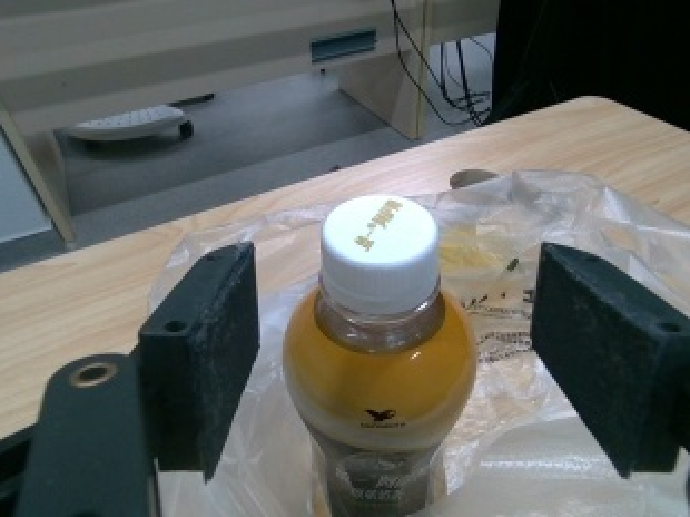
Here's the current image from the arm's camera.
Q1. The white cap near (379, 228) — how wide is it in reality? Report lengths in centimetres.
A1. 2.8 cm

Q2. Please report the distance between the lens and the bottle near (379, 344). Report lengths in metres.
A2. 0.126 m

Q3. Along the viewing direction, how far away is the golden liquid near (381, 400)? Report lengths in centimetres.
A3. 12.6 cm

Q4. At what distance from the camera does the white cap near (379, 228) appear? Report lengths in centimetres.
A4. 12.1 cm

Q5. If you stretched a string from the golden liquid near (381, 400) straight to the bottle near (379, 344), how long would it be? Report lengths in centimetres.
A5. 1.5 cm

